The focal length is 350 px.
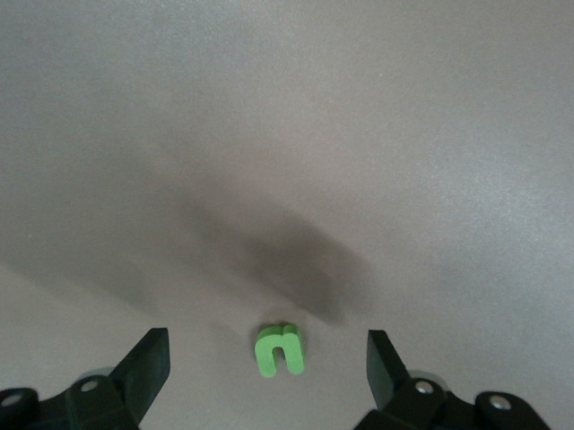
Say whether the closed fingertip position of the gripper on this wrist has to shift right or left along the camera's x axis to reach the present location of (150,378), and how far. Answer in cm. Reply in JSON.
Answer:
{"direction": "left", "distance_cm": 4.3}

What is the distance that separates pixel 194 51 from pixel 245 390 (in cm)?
17.0

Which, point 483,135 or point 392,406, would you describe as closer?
point 392,406

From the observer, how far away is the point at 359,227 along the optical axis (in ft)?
0.527

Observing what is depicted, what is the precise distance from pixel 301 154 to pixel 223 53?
0.053 meters

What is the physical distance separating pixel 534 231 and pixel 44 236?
23.4cm

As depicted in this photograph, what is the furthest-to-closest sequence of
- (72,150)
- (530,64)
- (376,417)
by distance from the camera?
(72,150), (530,64), (376,417)

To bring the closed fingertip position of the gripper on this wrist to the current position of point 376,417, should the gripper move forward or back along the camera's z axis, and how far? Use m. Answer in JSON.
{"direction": "back", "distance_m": 0.079}

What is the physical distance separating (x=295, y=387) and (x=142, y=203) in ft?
0.406

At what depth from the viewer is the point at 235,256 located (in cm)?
16.8

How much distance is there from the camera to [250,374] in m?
0.185

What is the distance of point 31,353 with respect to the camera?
0.191 meters

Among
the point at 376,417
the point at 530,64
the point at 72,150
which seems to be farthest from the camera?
the point at 72,150

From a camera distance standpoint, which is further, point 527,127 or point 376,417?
point 527,127

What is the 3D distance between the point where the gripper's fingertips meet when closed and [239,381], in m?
0.038

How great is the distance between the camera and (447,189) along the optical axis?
0.154m

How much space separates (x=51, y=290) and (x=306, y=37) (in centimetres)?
17.6

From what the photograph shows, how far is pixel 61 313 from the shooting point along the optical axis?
0.599 feet

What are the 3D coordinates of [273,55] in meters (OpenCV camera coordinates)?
(-0.007, -0.068, 0.144)

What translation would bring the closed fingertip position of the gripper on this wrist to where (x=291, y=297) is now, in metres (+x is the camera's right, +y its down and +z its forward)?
(0.011, -0.023, 0.007)

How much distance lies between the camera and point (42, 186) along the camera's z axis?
16.5 centimetres

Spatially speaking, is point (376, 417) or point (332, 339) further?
point (332, 339)

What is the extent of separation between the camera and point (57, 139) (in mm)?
159

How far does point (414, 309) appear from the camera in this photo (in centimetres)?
16.9

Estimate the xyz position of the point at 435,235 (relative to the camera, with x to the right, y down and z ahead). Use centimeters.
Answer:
(6.7, 0.8, 15.9)

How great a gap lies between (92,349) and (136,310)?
37 mm

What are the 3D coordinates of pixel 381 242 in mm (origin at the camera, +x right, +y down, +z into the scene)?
(43, 11, 162)
